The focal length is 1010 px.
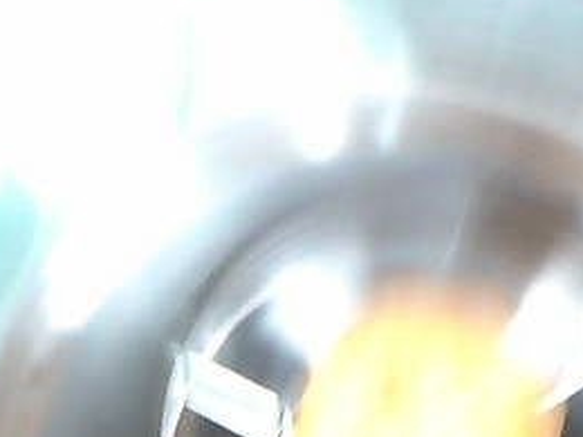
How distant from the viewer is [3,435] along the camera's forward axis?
0.582ft

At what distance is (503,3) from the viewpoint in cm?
29.4

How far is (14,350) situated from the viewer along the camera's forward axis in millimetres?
186

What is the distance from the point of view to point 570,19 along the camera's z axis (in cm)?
29.1

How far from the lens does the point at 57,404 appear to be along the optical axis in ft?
0.621

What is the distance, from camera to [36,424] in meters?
0.180
